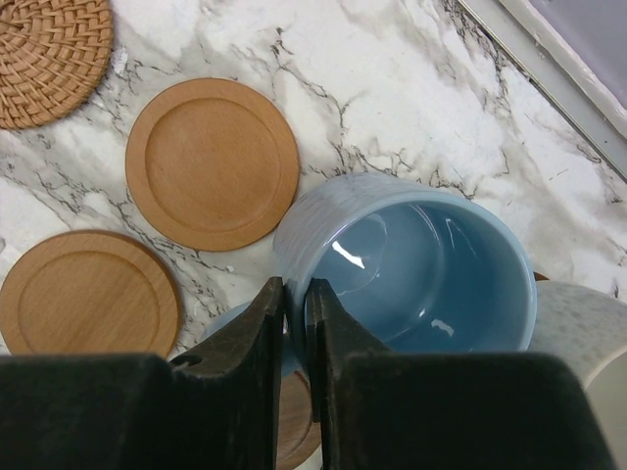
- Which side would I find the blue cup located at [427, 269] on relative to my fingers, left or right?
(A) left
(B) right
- B
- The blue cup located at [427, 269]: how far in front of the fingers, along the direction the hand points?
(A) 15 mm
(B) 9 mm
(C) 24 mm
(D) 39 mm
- D
